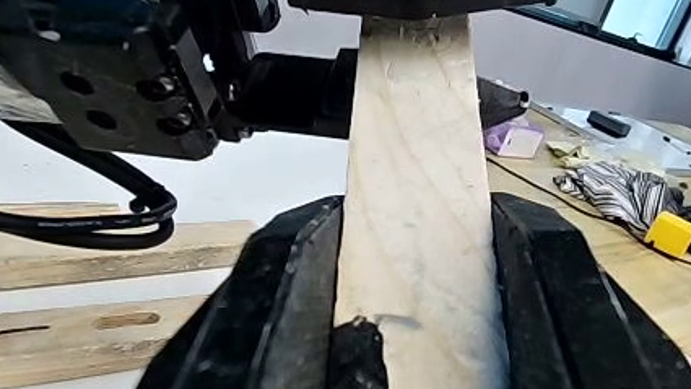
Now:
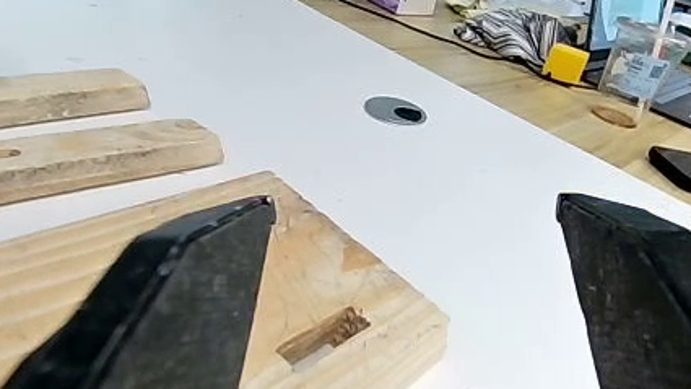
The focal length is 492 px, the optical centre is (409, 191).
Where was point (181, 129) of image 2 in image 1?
hidden
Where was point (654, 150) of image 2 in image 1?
out of view
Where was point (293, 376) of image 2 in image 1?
out of view
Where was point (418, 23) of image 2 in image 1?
[518, 167]
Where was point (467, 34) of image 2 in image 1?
[566, 185]
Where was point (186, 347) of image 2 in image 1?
on the gripper
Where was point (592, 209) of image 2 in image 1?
on the gripper
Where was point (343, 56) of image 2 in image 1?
hidden
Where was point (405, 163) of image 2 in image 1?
hidden
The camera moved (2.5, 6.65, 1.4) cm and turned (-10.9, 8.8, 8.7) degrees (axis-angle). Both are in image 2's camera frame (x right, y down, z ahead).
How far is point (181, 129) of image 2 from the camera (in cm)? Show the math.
Same point in image 1: hidden, so can't triangulate
Depth by eye ≈ 32.1 cm
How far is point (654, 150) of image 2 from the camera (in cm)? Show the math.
Same point in image 1: out of view, so can't triangulate
Depth by eye ≈ 55.8 cm
